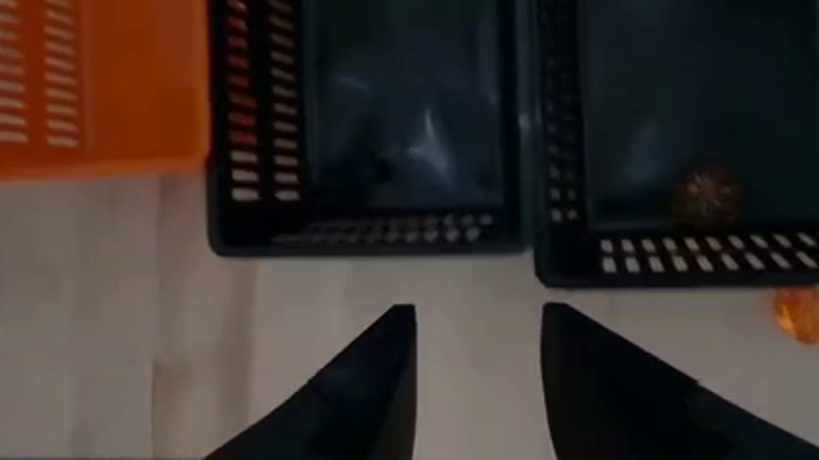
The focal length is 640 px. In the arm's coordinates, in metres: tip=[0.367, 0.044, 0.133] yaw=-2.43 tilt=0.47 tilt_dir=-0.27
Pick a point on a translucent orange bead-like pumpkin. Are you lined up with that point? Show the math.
Translucent orange bead-like pumpkin: at (810, 308)
Going straight down, the gripper lands at: (541, 281)
Error right in the image ≈ 0.088 m
Error up in the image ≈ -0.008 m
Image right, in the arm's axes = (cos(yaw), sin(yaw)) = (cos(-2.43), sin(-2.43)) = (-0.757, -0.653)
Image up, in the arm's axes = (-sin(yaw), cos(yaw)) = (0.653, -0.757)
Move = error right × image right + error up × image up = 0.088 × (-0.757, -0.653) + (-0.008) × (0.653, -0.757) = (-0.072, -0.051) m
New position = tip + move = (0.367, 0.044) + (-0.072, -0.051) = (0.295, -0.007) m
Length of the move = √((-0.072)² + (-0.051)²) = 0.088 m
Lined up (within 0.02 m)? 0.088 ≥ 0.02, so no
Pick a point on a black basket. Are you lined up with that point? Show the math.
Black basket: at (753, 38)
Going straight down, the gripper lands at: (541, 281)
Error right in the image ≈ 0.074 m
Error up in the image ≈ 0.086 m
Image right, in the arm's axes = (cos(yaw), sin(yaw)) = (cos(-2.43), sin(-2.43)) = (-0.757, -0.653)
Image up, in the arm's axes = (-sin(yaw), cos(yaw)) = (0.653, -0.757)
Move = error right × image right + error up × image up = 0.074 × (-0.757, -0.653) + 0.086 × (0.653, -0.757) = (0.000, -0.113) m
New position = tip + move = (0.367, 0.044) + (0.000, -0.113) = (0.367, -0.069) m
Length of the move = √(0.000² + (-0.113)²) = 0.113 m
Lined up (within 0.02 m)? 0.113 ≥ 0.02, so no
